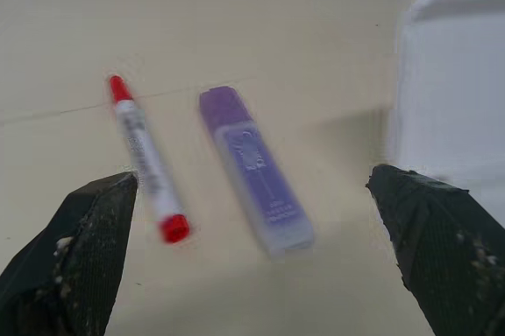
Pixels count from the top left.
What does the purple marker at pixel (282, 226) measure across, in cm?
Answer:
Approx. 3 centimetres
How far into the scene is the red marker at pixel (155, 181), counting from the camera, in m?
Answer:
Approx. 0.21 metres
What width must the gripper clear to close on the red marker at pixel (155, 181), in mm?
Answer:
Approx. 16 millimetres
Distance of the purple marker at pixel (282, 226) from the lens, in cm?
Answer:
Approx. 18 centimetres
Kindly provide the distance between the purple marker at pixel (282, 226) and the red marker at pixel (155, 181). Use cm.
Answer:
Approx. 8 centimetres
